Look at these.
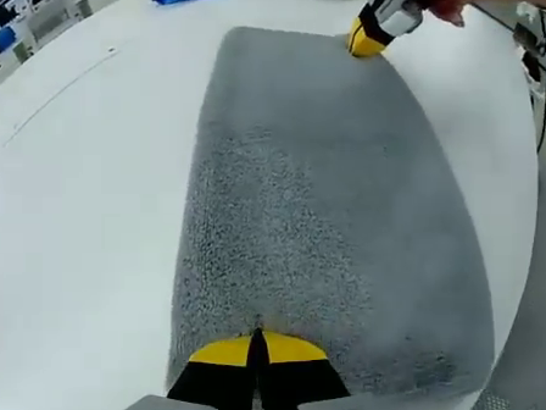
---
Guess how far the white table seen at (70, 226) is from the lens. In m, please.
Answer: 0.153 metres
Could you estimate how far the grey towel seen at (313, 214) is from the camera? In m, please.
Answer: 0.141 metres
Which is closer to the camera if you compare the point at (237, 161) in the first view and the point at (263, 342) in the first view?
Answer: the point at (263, 342) in the first view
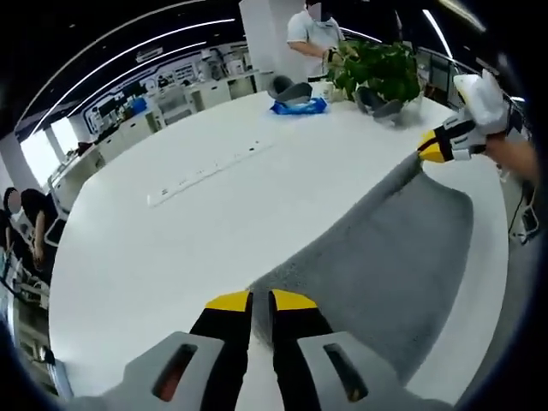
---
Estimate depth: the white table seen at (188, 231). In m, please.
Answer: 0.240 metres
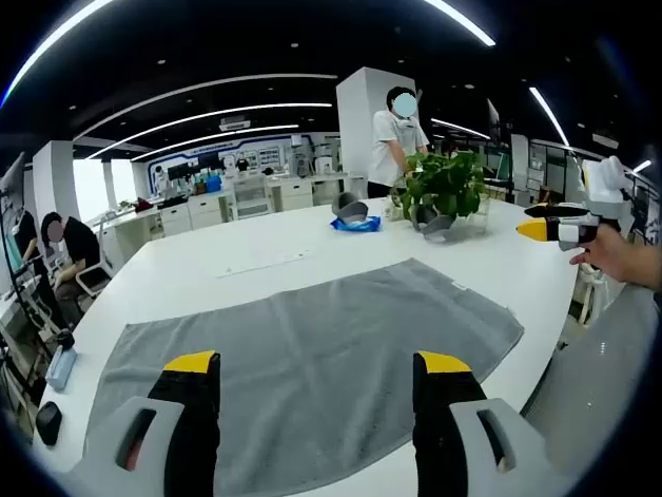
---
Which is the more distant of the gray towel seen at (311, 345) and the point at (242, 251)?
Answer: the point at (242, 251)
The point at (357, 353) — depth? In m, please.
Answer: 0.282 metres
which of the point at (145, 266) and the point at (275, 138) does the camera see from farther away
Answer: the point at (275, 138)
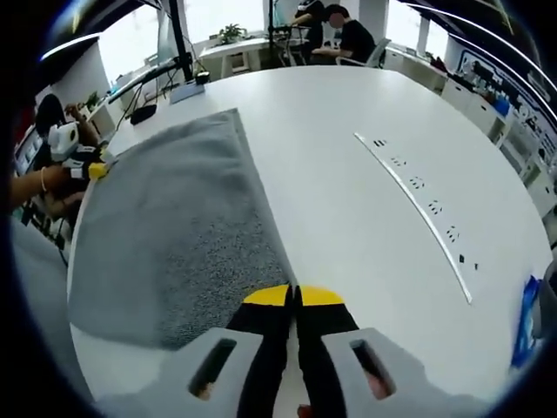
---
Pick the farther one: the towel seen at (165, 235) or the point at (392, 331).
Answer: the towel seen at (165, 235)
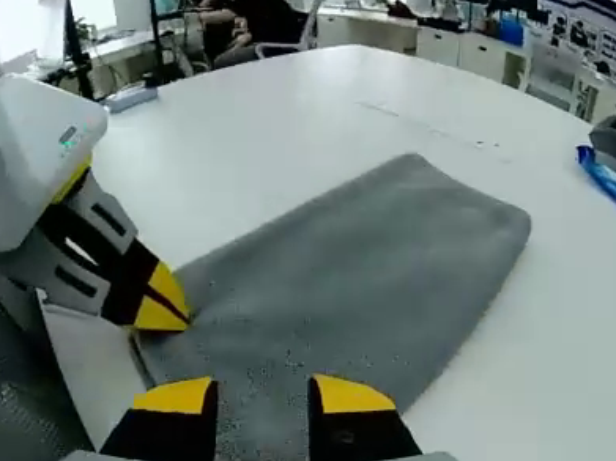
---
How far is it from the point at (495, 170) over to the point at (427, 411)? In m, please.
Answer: 0.349 metres
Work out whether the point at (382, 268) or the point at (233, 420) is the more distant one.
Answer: the point at (382, 268)
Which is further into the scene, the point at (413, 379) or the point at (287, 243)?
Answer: the point at (287, 243)
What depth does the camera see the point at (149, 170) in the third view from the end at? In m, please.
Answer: 4.899 metres
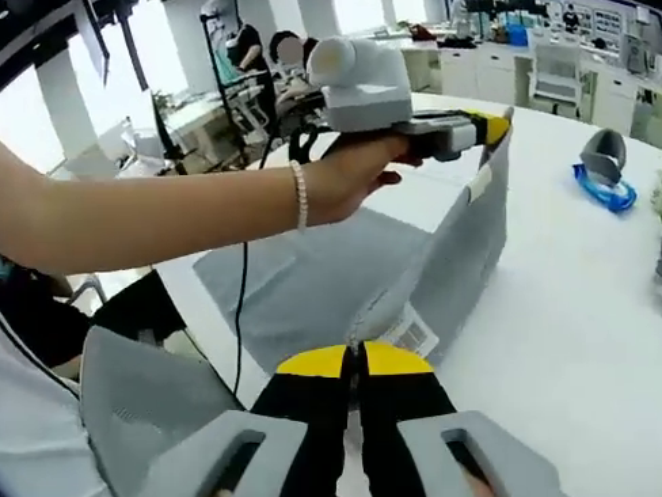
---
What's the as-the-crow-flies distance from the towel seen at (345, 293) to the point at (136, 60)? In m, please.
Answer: 1.010 metres
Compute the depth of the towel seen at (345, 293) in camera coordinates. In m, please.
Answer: 0.433 metres
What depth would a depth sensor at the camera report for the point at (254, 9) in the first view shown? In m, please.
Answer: 0.344 metres
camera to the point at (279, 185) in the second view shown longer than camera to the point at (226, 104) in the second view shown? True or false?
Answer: false
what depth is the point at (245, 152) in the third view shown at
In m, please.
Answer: 5.586 metres
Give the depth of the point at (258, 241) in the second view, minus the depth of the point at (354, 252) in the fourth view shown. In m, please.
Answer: 0.060 metres
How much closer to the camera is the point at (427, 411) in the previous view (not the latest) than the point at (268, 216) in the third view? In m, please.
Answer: 0.888 metres
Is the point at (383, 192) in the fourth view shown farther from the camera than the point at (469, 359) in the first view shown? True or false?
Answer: true
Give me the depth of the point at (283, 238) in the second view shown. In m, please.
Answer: 0.212 metres
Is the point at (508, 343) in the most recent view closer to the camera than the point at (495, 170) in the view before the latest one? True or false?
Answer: true
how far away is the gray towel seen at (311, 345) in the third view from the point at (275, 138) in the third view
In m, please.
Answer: 6.584 metres
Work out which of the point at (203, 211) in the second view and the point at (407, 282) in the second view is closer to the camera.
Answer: the point at (407, 282) in the second view
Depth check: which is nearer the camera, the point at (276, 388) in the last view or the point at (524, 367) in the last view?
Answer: the point at (276, 388) in the last view
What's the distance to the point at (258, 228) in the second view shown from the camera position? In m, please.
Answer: 0.229 metres
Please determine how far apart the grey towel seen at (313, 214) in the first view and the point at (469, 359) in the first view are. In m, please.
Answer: 0.133 metres
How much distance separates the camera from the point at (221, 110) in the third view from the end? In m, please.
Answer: 0.324 metres
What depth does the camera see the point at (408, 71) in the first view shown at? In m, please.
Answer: 0.243 metres
